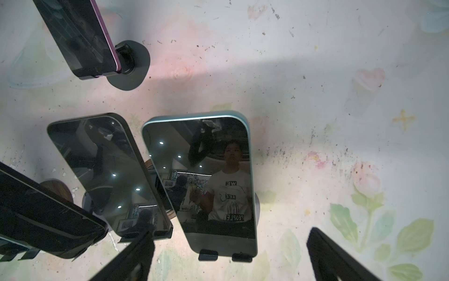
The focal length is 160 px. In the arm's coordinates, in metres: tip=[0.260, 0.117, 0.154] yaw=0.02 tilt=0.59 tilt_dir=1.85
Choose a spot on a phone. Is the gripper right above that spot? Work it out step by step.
Phone: pixel (72, 18)
Where the gripper would land: (234, 218)
Gap right in the picture ≈ -0.197 m
Gap up in the picture ≈ 0.208 m
Picture right, in the arm's axes = (cos(yaw), sin(yaw)) = (cos(0.02), sin(0.02)) = (1.000, 0.020)
Picture up, in the arm's axes = (-sin(yaw), cos(yaw)) = (-0.020, 1.000)
Move = gap right * picture right + gap up * picture up = -0.197 * (1.000, 0.020) + 0.208 * (-0.020, 1.000) = (-0.201, 0.204) m
Goal = tip + move = (0.260, 0.117) + (-0.201, 0.204) = (0.059, 0.321) m
Length of the move = sqrt((-0.201)^2 + 0.204^2) = 0.286 m
Lined up (within 0.02 m)? 0.286 >= 0.02, so no
